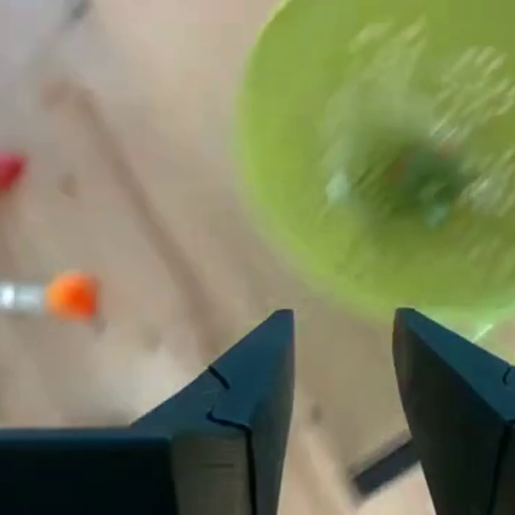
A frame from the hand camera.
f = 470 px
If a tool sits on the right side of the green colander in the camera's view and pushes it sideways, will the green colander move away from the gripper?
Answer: No.
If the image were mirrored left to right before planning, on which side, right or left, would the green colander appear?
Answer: Left.
